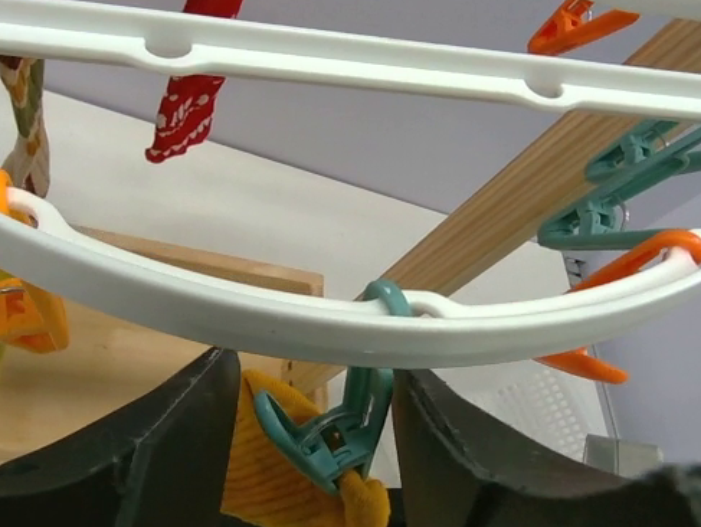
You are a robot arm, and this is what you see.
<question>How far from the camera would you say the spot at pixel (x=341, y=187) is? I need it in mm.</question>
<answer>Roughly 801 millimeters from the viewpoint.</answer>
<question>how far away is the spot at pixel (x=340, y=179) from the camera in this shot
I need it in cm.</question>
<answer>The camera is 80.2 centimeters from the spot at pixel (x=340, y=179).</answer>
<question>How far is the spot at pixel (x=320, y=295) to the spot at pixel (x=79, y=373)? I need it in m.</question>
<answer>Estimated: 0.258 meters.</answer>
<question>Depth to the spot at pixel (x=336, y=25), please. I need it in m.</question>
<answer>I'd say 0.591 meters.</answer>
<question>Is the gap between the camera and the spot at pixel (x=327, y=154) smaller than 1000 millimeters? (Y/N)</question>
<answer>Y</answer>
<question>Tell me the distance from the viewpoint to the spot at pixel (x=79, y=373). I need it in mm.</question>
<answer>The camera is 511 millimeters from the spot at pixel (x=79, y=373).</answer>
